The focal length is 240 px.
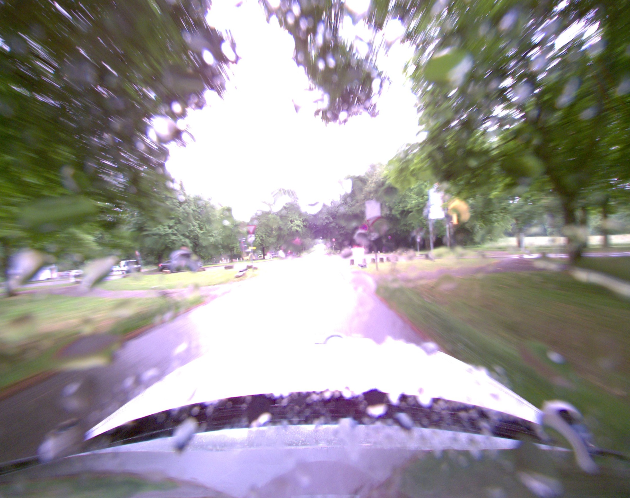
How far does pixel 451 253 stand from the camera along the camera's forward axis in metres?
25.2

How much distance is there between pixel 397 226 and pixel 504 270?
3494cm

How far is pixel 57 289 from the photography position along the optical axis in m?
19.9

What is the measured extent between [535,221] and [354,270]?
1957 cm

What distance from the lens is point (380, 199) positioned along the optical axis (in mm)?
46123

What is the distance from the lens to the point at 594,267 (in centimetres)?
1028

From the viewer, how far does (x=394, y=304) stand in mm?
6066

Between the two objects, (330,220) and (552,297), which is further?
(330,220)

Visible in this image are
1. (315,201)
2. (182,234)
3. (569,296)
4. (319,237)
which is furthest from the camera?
(319,237)

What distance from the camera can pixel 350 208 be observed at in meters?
50.3

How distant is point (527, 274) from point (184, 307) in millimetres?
12312

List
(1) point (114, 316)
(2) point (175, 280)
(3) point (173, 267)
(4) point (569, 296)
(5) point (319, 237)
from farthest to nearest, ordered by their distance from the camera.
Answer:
1. (5) point (319, 237)
2. (3) point (173, 267)
3. (2) point (175, 280)
4. (1) point (114, 316)
5. (4) point (569, 296)

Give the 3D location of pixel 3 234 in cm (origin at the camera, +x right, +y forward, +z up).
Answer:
(-932, 695, 39)

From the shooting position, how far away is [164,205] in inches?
253

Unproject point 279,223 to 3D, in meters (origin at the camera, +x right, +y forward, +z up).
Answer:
(-8.57, 50.78, 5.19)

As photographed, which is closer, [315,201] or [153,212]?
[153,212]

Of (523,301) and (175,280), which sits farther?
(175,280)

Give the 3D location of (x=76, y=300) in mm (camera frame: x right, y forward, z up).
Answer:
(-12358, 11988, -2673)

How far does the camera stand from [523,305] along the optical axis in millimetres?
5761

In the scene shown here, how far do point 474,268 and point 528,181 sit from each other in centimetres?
626

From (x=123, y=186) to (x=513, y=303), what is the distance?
11.1m

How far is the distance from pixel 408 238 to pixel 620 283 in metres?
60.0

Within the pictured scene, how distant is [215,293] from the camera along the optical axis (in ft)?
33.2
